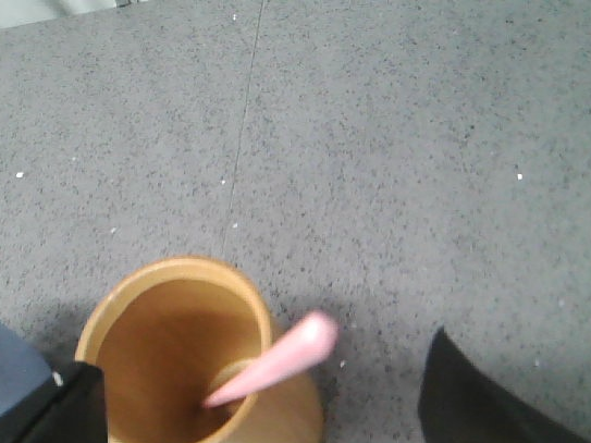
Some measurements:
Prompt: I need to center on the yellow-brown bamboo holder at (199, 371). Shift left or right? Reply in plain English.
Response: For alignment with the yellow-brown bamboo holder at (199, 371), the direction of travel is left.

Prompt: Would the gripper still be short of the yellow-brown bamboo holder at (199, 371) after advancing 100 mm in the direction it points? Yes or no?
Response: Yes

